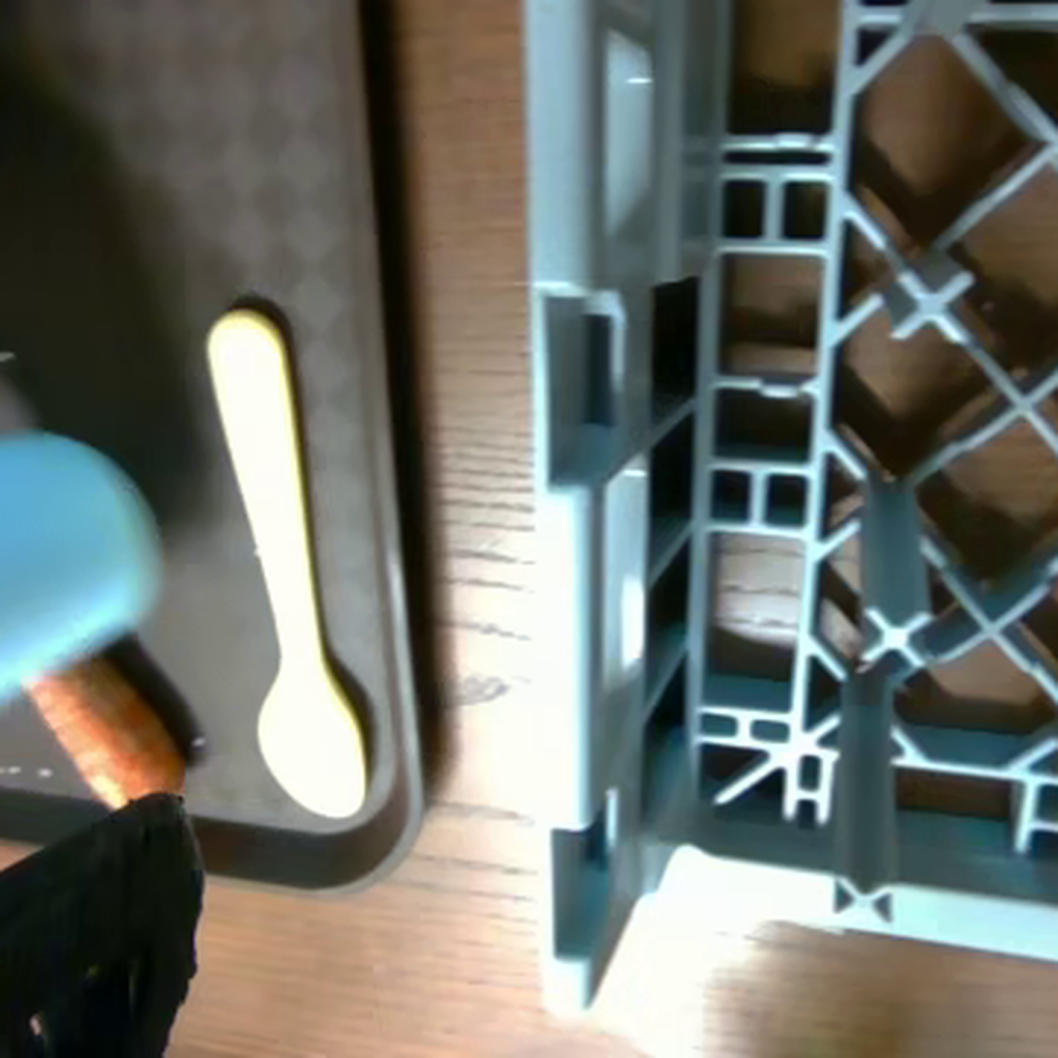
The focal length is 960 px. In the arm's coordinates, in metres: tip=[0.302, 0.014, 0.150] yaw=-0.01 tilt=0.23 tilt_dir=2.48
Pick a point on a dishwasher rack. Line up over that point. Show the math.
Dishwasher rack: pixel (630, 589)
Going straight down, the gripper lands at: (760, 502)
Offset right in the image: about -0.020 m
Offset up in the image: about -0.003 m
Image right, in the arm's axes = (cos(yaw), sin(yaw)) = (cos(-0.01), sin(-0.01)) = (1.000, -0.010)
Image up, in the arm's axes = (-sin(yaw), cos(yaw)) = (0.010, 1.000)
Move = offset right * image right + offset up * image up = -0.020 * (1.000, -0.010) + (-0.003) * (0.010, 1.000) = (-0.020, -0.003) m
Goal = tip + move = (0.302, 0.014) + (-0.020, -0.003) = (0.282, 0.011) m
Distance to move = sqrt((-0.020)^2 + (-0.003)^2) = 0.02022 m
Lined up before moving (within 0.02 m)? 0.02022 >= 0.02, so no
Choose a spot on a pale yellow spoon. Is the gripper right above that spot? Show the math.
Pale yellow spoon: pixel (260, 504)
Going straight down, the gripper lands at: (760, 502)
Offset right in the image: about -0.141 m
Offset up in the image: about -0.010 m
Image right, in the arm's axes = (cos(yaw), sin(yaw)) = (cos(-0.01), sin(-0.01)) = (1.000, -0.010)
Image up, in the arm's axes = (-sin(yaw), cos(yaw)) = (0.010, 1.000)
Move = offset right * image right + offset up * image up = -0.141 * (1.000, -0.010) + (-0.010) * (0.010, 1.000) = (-0.141, -0.009) m
Goal = tip + move = (0.302, 0.014) + (-0.141, -0.009) = (0.161, 0.005) m
Distance to move = sqrt((-0.141)^2 + (-0.009)^2) = 0.141 m
Lined up (within 0.02 m)? 0.141 >= 0.02, so no
